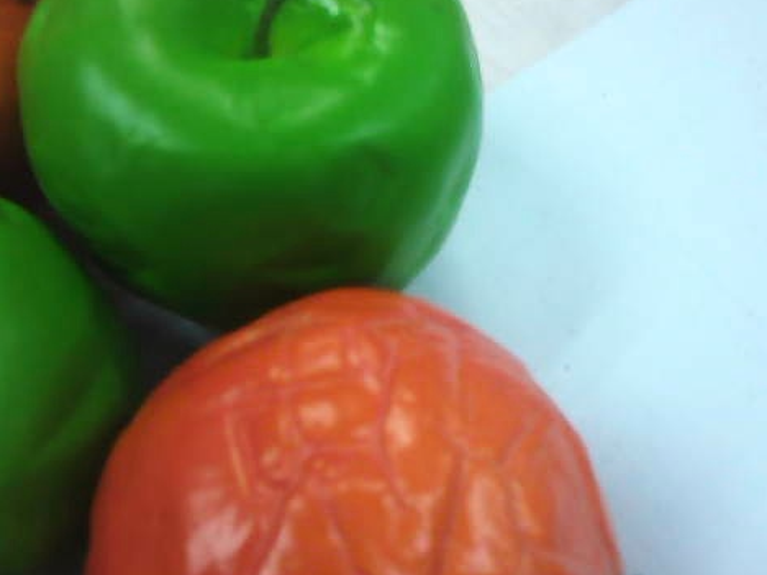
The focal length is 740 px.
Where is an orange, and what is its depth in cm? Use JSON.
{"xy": [351, 503], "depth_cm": 8.2}
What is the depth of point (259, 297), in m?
0.121
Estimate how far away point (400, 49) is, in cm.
11.3
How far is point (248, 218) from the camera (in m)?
0.108
